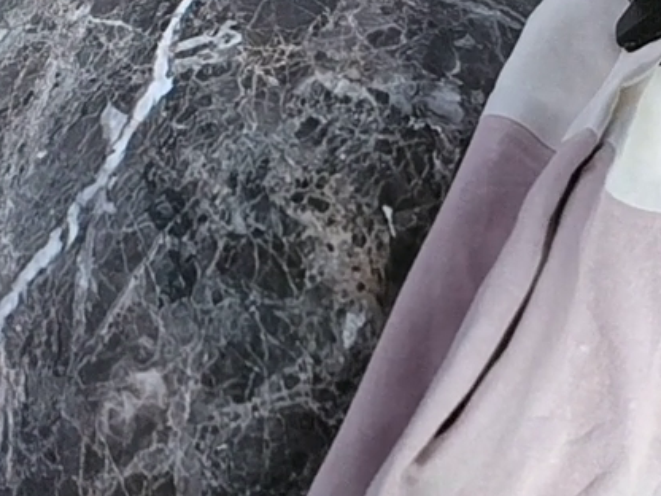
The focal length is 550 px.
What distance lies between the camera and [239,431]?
0.402 ft

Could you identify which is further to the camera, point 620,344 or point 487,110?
point 487,110

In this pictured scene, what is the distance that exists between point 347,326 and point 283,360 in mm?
17

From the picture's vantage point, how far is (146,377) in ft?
0.416

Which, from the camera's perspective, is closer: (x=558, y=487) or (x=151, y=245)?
(x=558, y=487)

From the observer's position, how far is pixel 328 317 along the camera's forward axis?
0.429 ft

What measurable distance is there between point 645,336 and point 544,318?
0.030m

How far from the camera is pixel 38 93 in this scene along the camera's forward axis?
6.03 inches

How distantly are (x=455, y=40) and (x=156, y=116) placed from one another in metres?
0.092

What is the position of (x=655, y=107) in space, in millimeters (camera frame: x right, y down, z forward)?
(97, -43, 140)

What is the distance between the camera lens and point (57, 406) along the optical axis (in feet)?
0.408

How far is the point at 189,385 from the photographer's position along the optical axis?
0.126 metres

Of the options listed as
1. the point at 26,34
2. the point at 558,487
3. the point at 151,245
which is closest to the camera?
the point at 558,487

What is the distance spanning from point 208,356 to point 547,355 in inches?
3.23

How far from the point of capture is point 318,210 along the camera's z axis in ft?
0.456

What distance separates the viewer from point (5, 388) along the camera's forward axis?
0.412ft

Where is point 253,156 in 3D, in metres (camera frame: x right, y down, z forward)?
(-0.021, -0.024, 0.144)

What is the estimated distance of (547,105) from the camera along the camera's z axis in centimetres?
14.7

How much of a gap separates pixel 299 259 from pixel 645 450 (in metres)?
0.101

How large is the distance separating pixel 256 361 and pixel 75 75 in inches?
4.19

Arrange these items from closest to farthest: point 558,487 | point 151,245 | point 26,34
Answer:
point 558,487, point 151,245, point 26,34

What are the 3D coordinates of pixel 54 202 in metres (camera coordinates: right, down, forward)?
(-0.078, -0.013, 0.141)
